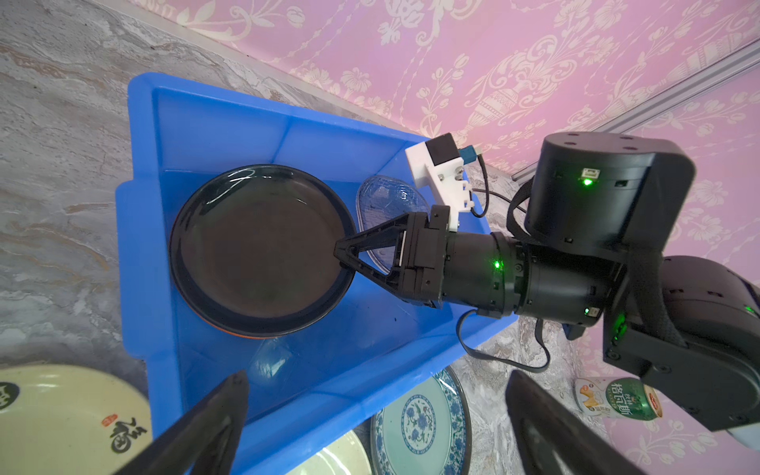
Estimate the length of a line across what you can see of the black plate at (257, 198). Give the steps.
True size ~ 14.6 cm
Edges: (258, 338), (265, 164)
Apparent size = sqrt((265 - 258)**2 + (338 - 164)**2) = 174 px
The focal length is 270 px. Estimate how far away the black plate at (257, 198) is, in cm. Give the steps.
Depth = focal length * true size / apparent size = 270 * 14.6 / 174 = 22.7 cm
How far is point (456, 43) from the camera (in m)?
0.406
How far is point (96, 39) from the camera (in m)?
0.254
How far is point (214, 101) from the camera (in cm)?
19.8
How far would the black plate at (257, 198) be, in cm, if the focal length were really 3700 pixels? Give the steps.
Depth = focal length * true size / apparent size = 3700 * 14.6 / 174 = 310.5 cm
